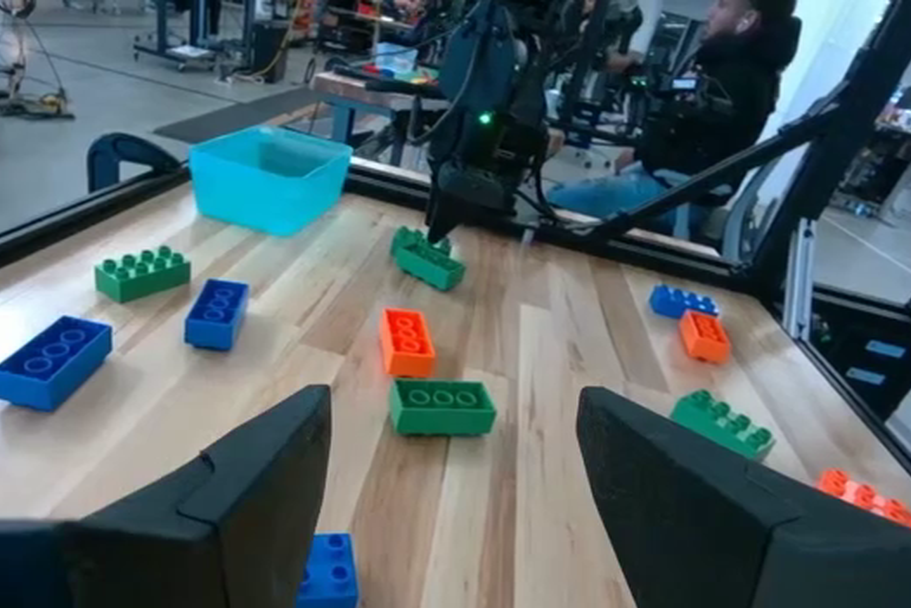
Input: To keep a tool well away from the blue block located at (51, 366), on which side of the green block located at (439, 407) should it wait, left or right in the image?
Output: right
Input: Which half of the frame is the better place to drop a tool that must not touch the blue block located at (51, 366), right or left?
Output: right
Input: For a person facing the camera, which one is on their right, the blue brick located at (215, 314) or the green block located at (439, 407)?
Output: the blue brick
